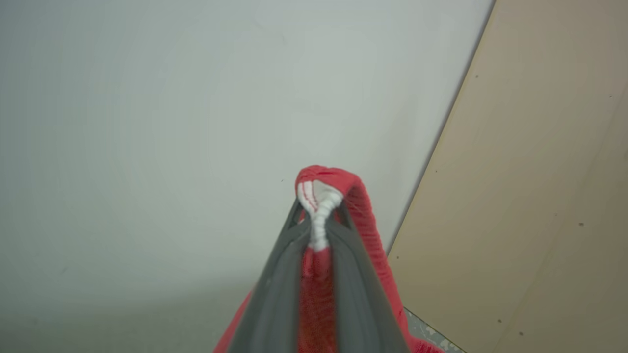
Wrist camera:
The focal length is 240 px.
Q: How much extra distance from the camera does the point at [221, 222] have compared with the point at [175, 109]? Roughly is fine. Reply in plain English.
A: Measured from the camera, the point at [221, 222] sits behind the point at [175, 109] by 14 cm.
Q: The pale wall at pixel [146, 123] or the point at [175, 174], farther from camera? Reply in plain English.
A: Depth comparison of the pale wall at pixel [146, 123] and the point at [175, 174]: the farther is the point at [175, 174].
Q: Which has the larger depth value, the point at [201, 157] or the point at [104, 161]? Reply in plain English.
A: Between the point at [201, 157] and the point at [104, 161], the greater distance from the camera belongs to the point at [201, 157].
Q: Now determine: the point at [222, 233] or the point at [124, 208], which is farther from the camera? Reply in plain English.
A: For the point at [222, 233] versus the point at [124, 208], the deeper object is the point at [222, 233].
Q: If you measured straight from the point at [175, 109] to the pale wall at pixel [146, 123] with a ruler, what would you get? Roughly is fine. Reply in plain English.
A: The Euclidean distance from the point at [175, 109] to the pale wall at pixel [146, 123] measures 5 cm.
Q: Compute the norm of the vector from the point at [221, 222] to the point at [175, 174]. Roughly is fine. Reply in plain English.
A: The distance from the point at [221, 222] to the point at [175, 174] is 15 cm.
